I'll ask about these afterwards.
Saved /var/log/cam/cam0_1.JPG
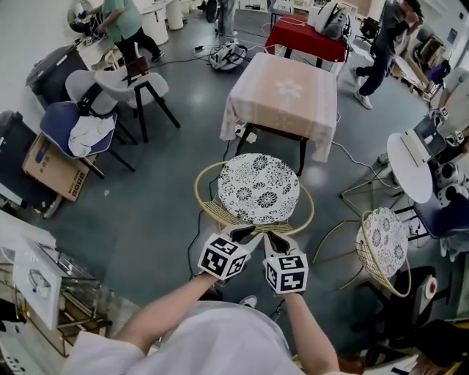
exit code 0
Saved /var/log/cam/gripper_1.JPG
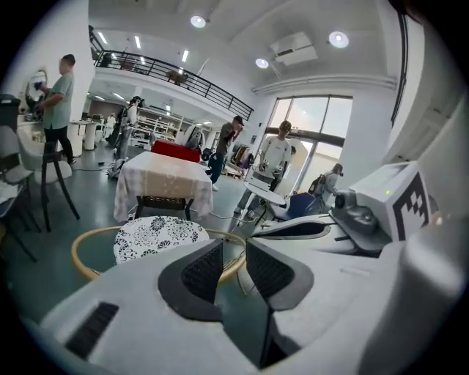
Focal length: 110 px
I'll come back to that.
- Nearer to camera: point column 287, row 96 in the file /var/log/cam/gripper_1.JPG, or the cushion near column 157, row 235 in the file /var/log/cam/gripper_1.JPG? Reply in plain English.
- Depth-wise, of point column 287, row 96 in the file /var/log/cam/gripper_1.JPG and the cushion near column 157, row 235 in the file /var/log/cam/gripper_1.JPG, the nearer is the cushion near column 157, row 235 in the file /var/log/cam/gripper_1.JPG.
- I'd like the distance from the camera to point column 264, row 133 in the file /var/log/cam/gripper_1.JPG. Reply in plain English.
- Point column 264, row 133 in the file /var/log/cam/gripper_1.JPG sits 488 centimeters from the camera.
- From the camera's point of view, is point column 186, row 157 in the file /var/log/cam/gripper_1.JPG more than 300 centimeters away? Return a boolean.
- false
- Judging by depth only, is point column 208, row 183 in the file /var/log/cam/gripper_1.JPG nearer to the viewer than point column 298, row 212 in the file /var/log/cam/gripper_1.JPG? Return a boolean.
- true
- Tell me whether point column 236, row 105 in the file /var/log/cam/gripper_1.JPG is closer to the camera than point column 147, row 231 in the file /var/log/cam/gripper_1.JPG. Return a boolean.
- false
